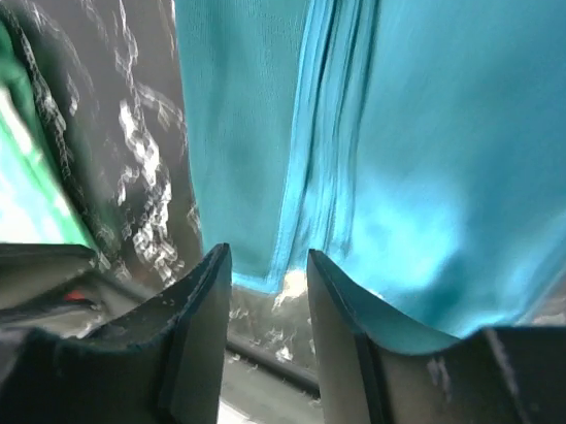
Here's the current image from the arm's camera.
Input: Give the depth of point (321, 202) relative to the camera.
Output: 19.3 centimeters
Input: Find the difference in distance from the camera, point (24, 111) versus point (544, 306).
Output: 12.2 centimeters
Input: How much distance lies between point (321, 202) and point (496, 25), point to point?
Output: 10.2 centimeters
